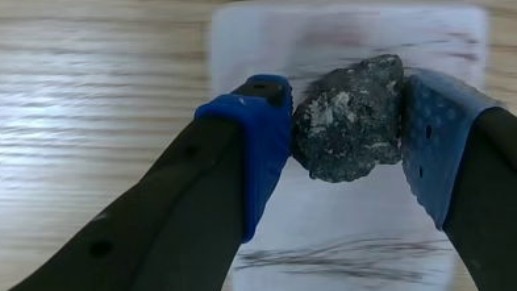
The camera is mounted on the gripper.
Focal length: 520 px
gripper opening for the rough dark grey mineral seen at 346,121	2.7 centimetres
